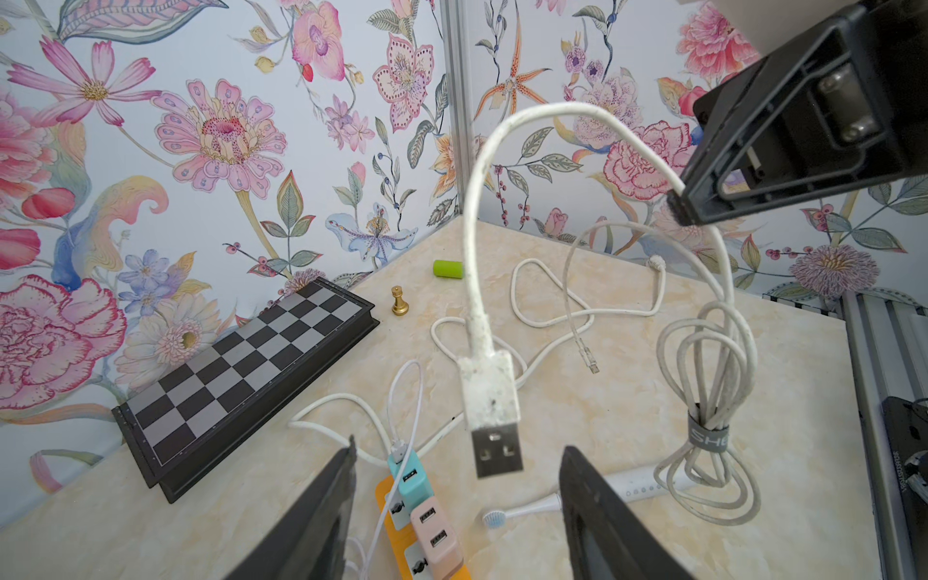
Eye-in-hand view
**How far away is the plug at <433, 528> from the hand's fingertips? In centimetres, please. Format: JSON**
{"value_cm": 20.4}

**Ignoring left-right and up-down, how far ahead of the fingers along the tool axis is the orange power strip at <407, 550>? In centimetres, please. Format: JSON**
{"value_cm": 9.0}

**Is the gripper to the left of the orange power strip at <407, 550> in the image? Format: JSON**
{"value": false}

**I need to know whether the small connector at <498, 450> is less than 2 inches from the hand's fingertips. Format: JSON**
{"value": true}

